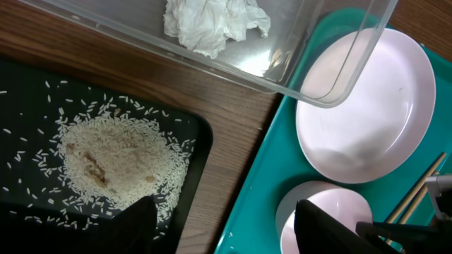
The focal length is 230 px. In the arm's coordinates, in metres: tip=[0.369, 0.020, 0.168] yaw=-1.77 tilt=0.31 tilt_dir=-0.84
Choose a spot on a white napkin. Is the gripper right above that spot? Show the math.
White napkin: at (203, 21)
Spot straight below the gripper: (197, 125)
Gap right in the picture ≈ 0.003 m
Gap up in the picture ≈ 0.102 m
Picture right, in the arm's axes = (cos(yaw), sin(yaw)) = (cos(-1.77), sin(-1.77)) = (-0.198, -0.980)
Picture up, in the arm's axes = (-sin(yaw), cos(yaw)) = (0.980, -0.198)
Move = gap right · picture right + gap up · picture up = 0.003 · (-0.198, -0.980) + 0.102 · (0.980, -0.198) = (0.099, -0.023) m
Target = tip + move = (0.369, 0.020) + (0.099, -0.023) = (0.468, -0.003) m
Distance to move = √(0.099² + (-0.023)²) = 0.102 m
Lined up (within 0.02 m)? 0.102 ≥ 0.02, so no
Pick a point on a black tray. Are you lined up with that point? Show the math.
Black tray: at (24, 78)
Spot straight below the gripper: (197, 125)
Gap right in the picture ≈ -0.164 m
Gap up in the picture ≈ 0.050 m
Picture right, in the arm's axes = (cos(yaw), sin(yaw)) = (cos(-1.77), sin(-1.77)) = (-0.198, -0.980)
Picture up, in the arm's axes = (-sin(yaw), cos(yaw)) = (0.980, -0.198)
Move = gap right · picture right + gap up · picture up = -0.164 · (-0.198, -0.980) + 0.050 · (0.980, -0.198) = (0.081, 0.151) m
Target = tip + move = (0.369, 0.020) + (0.081, 0.151) = (0.450, 0.171) m
Distance to move = √(0.081² + 0.151²) = 0.171 m
Lined up (within 0.02 m)? 0.171 ≥ 0.02, so no
